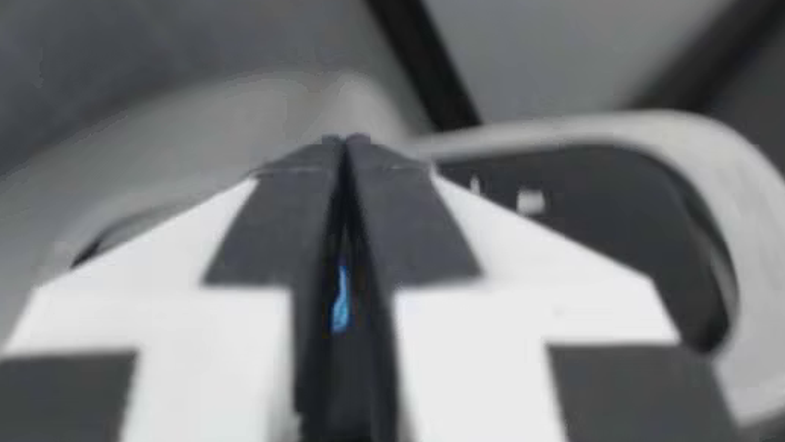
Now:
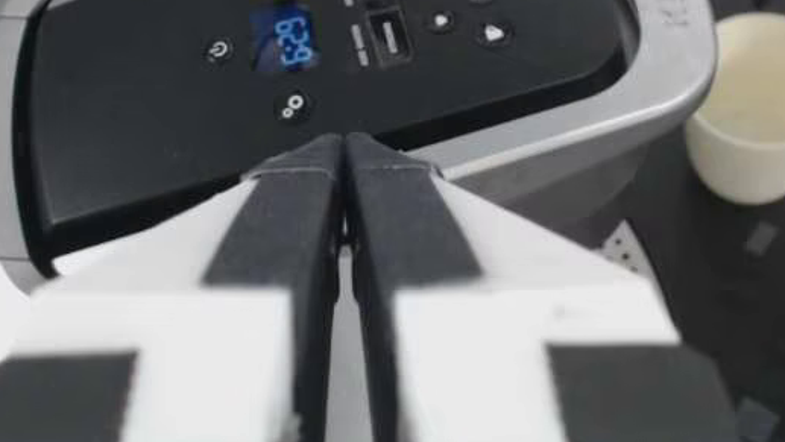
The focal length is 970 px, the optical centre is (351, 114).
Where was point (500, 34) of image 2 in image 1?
hidden
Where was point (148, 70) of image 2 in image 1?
hidden
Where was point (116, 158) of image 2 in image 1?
hidden
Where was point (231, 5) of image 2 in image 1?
hidden
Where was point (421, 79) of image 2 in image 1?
hidden
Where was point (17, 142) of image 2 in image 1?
hidden
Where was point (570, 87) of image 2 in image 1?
hidden
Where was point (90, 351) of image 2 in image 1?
on the gripper
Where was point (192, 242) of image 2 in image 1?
on the gripper
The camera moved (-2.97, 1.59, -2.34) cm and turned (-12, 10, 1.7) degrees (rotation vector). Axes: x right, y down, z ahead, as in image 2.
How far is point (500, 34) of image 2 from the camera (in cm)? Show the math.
Match in image 1: hidden, so can't triangulate
Depth ≈ 27.1 cm
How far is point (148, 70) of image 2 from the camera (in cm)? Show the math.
Match in image 1: hidden, so can't triangulate
Depth ≈ 28.5 cm
